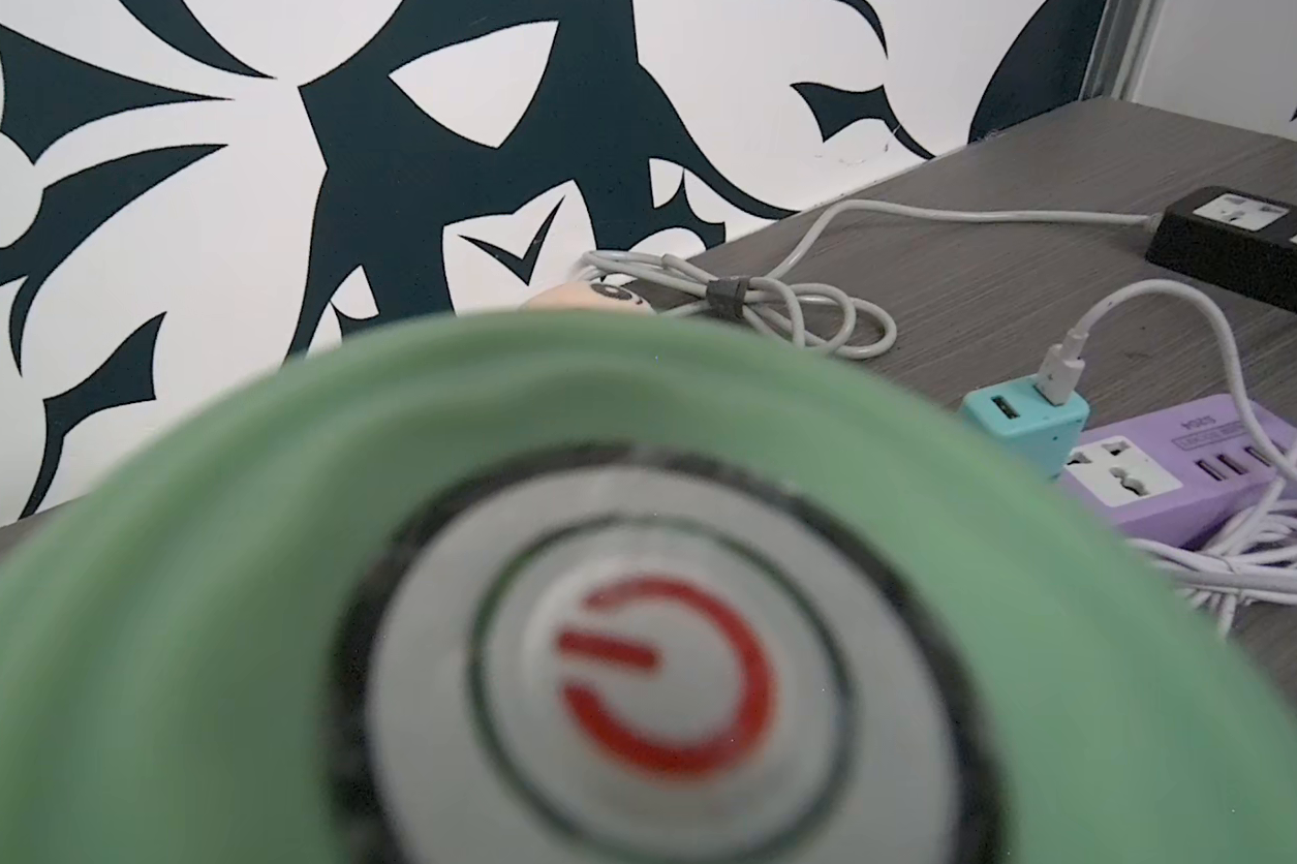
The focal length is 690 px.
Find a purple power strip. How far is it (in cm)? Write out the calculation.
Location: (1163, 471)
Edges: (1084, 504), (1265, 453)
Size in pixels = √((1265 − 1084)² + (504 − 453)²) = 188 px
Physical size ≈ 8.0 cm
Distance from the camera = focal length × physical size / size in pixels = 690 × 8.0 / 188 = 29.4 cm
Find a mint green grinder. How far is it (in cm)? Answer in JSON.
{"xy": [791, 863], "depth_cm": 9.5}
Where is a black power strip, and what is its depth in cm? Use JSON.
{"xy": [1238, 239], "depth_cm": 40.7}
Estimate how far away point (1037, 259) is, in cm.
48.0
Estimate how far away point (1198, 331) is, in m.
0.400
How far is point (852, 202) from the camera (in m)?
0.560
